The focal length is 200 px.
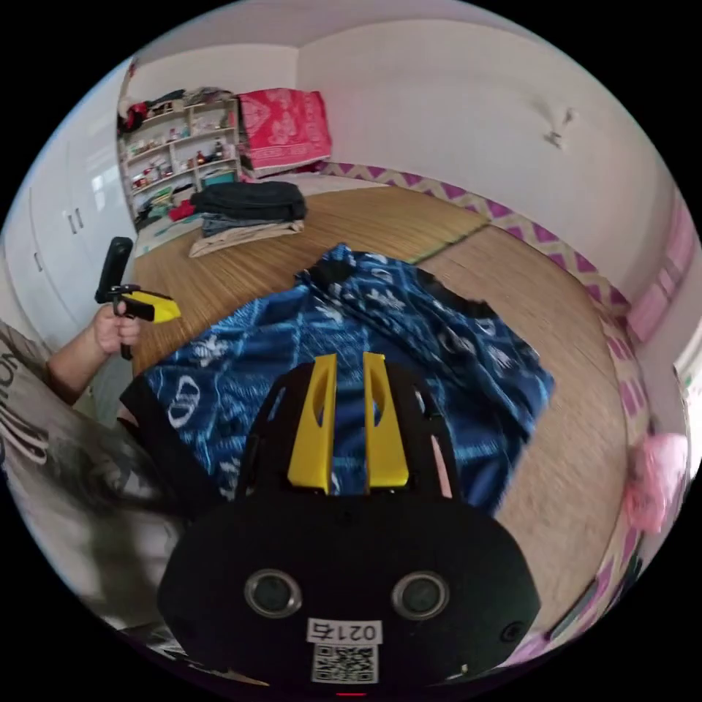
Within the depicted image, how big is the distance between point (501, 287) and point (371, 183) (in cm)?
290.6

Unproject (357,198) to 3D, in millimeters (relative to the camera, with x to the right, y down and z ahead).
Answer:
(59, -1664, 1778)

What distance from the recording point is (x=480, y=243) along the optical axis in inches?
54.86

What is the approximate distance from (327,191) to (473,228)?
1.699 m

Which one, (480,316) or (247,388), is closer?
(247,388)

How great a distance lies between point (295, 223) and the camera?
3.459ft

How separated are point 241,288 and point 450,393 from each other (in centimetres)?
82.5

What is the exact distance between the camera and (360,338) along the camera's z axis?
23.46 inches

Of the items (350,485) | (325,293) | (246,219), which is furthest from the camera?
(246,219)

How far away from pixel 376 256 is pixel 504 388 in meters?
0.748

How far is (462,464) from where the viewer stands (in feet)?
1.328

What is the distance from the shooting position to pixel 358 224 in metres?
1.236

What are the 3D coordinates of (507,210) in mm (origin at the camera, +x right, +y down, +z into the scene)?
(2077, -1962, 1853)

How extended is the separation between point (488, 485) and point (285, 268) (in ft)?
3.380

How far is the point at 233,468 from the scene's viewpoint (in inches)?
14.10

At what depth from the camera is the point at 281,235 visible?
40.75 inches

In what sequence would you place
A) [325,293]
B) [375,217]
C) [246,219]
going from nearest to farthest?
[325,293]
[246,219]
[375,217]

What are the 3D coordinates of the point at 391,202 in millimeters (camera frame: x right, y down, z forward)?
(414, -1625, 1783)

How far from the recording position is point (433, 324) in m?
0.655

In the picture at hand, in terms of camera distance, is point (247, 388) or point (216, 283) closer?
point (247, 388)

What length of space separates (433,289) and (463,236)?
1084 mm

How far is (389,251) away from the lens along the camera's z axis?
3.285ft

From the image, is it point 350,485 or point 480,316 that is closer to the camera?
point 350,485
